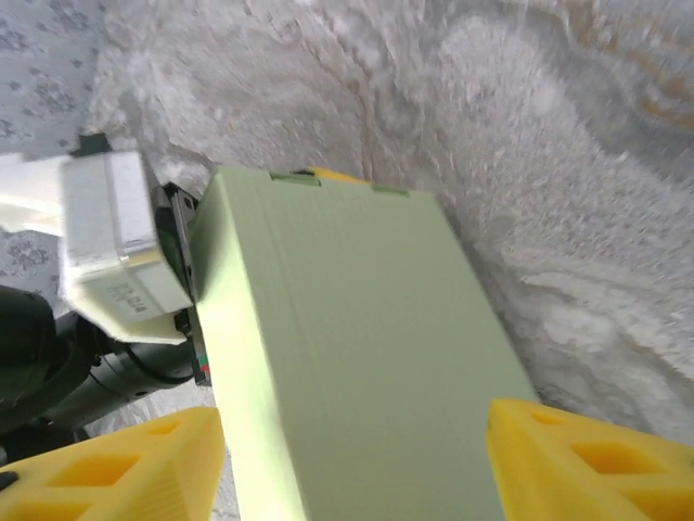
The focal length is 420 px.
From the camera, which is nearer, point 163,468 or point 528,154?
point 163,468

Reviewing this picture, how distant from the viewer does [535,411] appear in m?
0.082

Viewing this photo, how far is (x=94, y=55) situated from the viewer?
61.6 centimetres

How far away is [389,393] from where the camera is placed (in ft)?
0.375

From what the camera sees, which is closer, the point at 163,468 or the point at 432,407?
the point at 163,468

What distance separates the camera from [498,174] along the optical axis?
0.184 m

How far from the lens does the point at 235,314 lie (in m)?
0.118

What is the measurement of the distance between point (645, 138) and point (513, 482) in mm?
133

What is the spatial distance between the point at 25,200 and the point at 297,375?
9.6 cm

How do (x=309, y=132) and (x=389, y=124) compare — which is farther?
(x=309, y=132)

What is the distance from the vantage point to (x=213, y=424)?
3.50 inches

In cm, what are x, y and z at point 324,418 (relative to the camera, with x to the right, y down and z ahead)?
(-0.6, 3.8, 10.2)

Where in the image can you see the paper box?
(357,326)

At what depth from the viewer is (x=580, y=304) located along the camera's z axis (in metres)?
0.158

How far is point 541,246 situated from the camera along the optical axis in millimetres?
170

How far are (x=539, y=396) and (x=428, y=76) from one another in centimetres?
15.8

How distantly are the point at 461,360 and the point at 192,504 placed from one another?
0.087m

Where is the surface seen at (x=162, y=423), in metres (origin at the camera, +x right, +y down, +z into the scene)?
(-0.036, 0.031, 0.081)
